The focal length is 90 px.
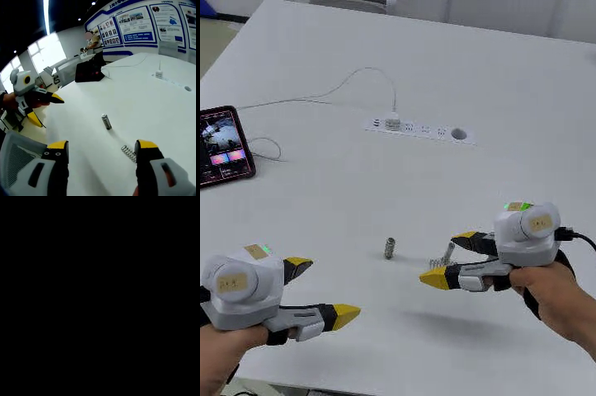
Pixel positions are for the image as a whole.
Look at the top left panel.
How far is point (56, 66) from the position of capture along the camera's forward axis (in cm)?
119.2

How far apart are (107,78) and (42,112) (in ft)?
7.75

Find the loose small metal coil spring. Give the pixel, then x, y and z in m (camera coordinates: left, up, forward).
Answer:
(127, 152), at (-0.068, -0.127, 0.162)

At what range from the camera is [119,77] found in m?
0.48

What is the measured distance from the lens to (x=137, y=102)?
0.911 ft

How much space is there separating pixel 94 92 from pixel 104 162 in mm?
322

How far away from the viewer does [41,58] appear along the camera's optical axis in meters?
3.18

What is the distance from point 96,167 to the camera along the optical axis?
0.15m

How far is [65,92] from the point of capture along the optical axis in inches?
21.73

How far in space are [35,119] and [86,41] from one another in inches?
192.85

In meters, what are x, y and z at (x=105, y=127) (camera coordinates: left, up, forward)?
(-0.022, -0.088, 0.242)

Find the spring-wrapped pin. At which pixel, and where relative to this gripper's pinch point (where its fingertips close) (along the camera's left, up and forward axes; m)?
[106,121], offset (-0.010, 0.008, 0.088)

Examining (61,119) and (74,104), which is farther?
(74,104)

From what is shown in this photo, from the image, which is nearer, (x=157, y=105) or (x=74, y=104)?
(x=157, y=105)

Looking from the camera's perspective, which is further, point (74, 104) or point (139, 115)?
point (74, 104)

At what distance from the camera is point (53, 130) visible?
0.30 m

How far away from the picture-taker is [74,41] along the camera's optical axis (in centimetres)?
364.7

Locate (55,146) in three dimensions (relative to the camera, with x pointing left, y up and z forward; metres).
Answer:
(0.047, -0.052, 0.074)

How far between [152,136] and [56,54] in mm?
4582
